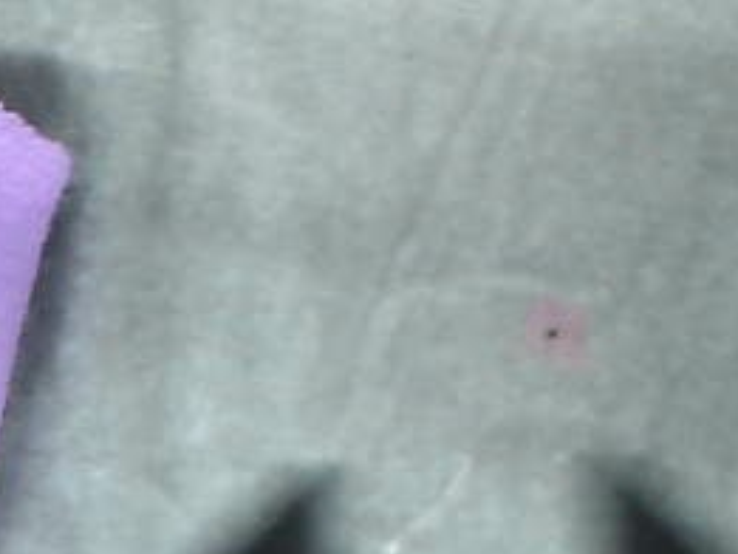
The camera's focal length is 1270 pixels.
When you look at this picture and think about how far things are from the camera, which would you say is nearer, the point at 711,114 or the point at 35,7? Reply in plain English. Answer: The point at 711,114, I think.
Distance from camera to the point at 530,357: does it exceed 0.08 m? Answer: Yes
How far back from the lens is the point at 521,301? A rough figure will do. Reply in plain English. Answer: 0.21 m.
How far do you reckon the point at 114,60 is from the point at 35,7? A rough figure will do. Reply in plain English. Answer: Straight line: 0.02 m.
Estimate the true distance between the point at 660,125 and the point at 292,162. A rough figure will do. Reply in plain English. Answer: My estimate is 0.06 m.
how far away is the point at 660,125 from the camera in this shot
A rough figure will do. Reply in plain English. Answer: That's 0.20 m.
